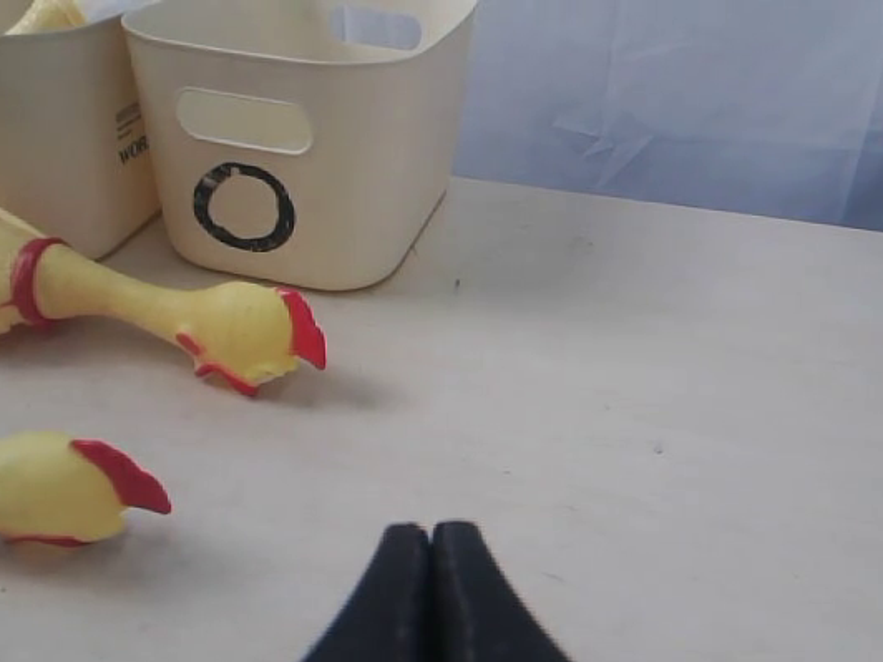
What's the range from the camera to the small chicken at column 47, row 488?
[A] 0.299 meters
[B] 1.401 meters
[C] 0.647 meters
A

Right or left: which way to slide the gripper toward the small chicken at column 47, row 488?
[A] right
[B] left
B

